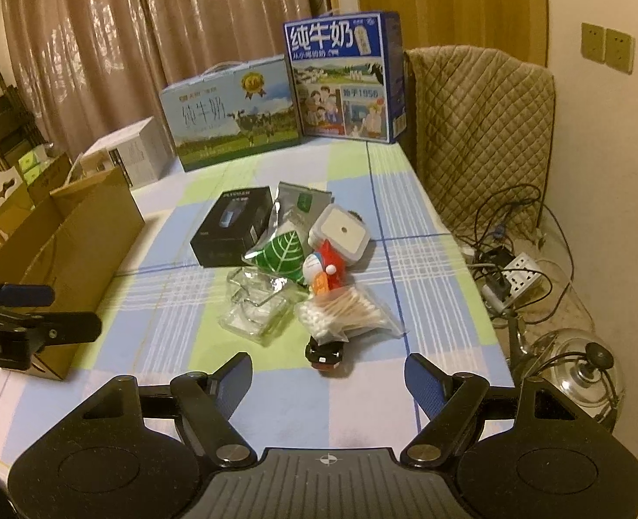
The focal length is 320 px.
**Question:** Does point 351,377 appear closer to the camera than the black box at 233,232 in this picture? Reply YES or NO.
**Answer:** YES

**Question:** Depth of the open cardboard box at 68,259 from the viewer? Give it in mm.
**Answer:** 347 mm

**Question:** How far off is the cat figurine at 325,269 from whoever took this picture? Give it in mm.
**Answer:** 334 mm

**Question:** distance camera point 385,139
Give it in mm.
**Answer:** 631 mm

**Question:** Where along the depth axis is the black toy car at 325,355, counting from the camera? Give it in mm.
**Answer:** 273 mm

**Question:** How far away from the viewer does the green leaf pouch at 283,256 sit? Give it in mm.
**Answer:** 375 mm

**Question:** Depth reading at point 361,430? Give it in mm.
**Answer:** 238 mm

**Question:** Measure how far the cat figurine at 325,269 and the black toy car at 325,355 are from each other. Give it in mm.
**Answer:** 94 mm

